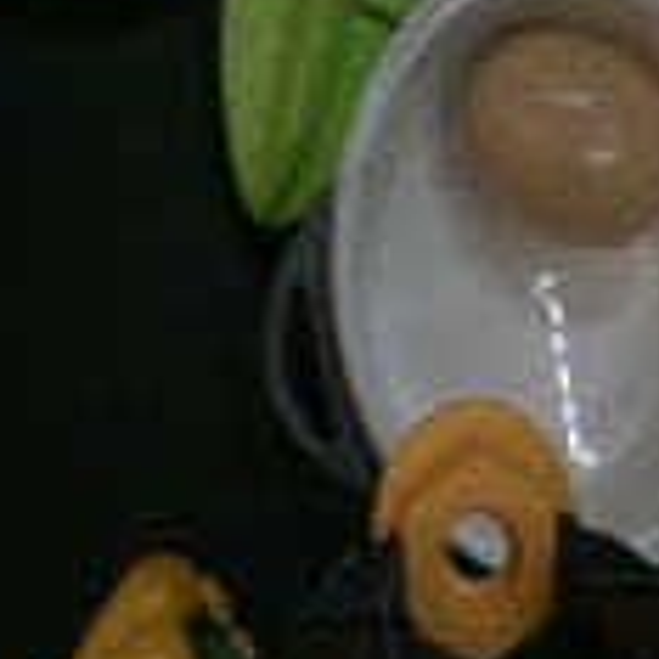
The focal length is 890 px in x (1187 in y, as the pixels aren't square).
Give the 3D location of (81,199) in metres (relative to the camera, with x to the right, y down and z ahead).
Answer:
(-0.071, -0.027, 0.271)

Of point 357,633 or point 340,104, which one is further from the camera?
point 340,104

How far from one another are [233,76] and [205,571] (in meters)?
0.105

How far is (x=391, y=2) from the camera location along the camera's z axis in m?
0.241

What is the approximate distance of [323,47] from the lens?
0.774ft

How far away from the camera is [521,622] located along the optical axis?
0.126m

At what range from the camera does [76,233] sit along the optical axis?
0.271 m

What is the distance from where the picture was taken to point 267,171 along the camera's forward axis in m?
0.242

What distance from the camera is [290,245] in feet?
0.823

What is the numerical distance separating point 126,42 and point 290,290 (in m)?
0.075

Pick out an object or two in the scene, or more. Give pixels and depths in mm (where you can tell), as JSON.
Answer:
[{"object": "white pot", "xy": [560, 239], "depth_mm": 246}, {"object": "yellow nut", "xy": [470, 526]}, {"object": "green pepper", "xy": [306, 2], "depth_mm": 236}]

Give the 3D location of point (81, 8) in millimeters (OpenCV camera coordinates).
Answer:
(-71, -69, 276)

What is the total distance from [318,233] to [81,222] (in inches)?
2.91

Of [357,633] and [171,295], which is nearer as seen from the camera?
[357,633]

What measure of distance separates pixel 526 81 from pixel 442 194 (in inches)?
1.49

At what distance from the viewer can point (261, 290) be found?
26.9 cm

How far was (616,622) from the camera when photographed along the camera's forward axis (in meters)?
0.100

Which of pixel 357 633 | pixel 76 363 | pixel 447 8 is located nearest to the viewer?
pixel 357 633
